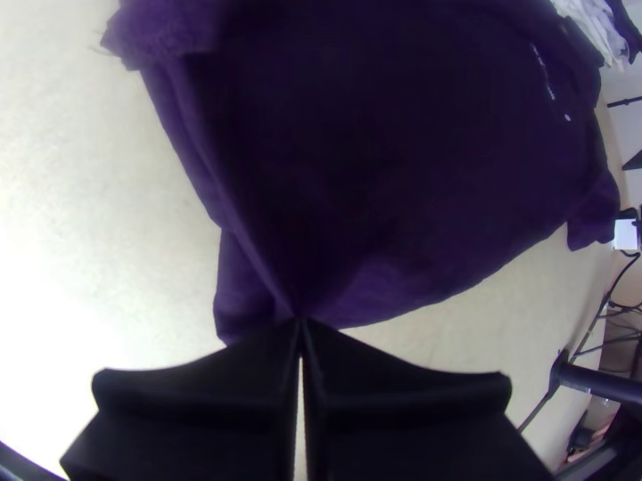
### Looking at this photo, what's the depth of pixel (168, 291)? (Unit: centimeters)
12.5 centimeters

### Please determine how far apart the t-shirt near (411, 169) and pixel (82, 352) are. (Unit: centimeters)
20.4 centimeters

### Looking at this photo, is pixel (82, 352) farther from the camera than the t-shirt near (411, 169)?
no

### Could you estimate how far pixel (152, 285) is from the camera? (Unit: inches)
4.8 inches

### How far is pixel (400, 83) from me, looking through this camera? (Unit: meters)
0.179 meters

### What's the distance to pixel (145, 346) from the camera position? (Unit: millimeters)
119 millimeters

